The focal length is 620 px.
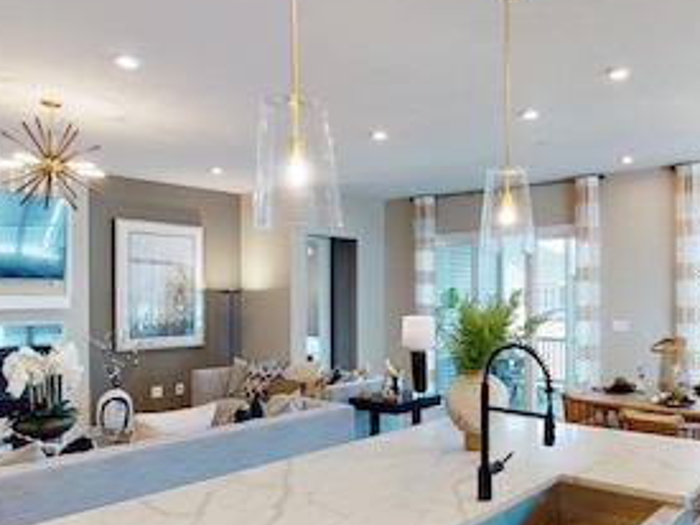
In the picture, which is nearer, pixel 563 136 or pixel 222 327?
pixel 563 136

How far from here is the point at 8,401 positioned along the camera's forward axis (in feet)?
21.4

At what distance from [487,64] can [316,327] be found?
522 cm

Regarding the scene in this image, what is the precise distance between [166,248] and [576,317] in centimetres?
467

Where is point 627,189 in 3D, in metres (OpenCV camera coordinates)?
(2.98, -0.78, 6.18)

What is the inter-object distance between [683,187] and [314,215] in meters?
4.78

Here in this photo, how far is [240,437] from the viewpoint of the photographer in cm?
390

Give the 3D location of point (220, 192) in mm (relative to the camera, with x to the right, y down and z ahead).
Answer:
(-1422, -821, 8327)

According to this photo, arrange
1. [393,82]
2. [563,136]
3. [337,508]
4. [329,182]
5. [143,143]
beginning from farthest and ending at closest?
[143,143], [563,136], [393,82], [329,182], [337,508]

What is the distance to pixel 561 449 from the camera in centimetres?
230

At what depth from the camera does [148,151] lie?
250 inches

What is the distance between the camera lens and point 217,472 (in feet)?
12.5

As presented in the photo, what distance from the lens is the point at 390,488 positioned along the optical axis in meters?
1.94

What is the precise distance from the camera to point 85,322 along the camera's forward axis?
7087mm

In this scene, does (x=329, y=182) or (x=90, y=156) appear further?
(x=90, y=156)

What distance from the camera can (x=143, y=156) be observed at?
659 centimetres

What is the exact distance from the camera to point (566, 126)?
468 cm

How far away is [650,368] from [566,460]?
437 centimetres

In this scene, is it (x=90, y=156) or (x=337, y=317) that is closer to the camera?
(x=90, y=156)

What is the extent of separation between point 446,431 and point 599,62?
226 cm

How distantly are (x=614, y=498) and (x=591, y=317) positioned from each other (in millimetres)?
4702

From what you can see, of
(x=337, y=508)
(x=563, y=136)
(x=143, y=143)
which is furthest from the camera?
(x=143, y=143)

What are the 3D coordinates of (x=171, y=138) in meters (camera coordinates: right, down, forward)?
(-1.36, -1.00, 5.82)
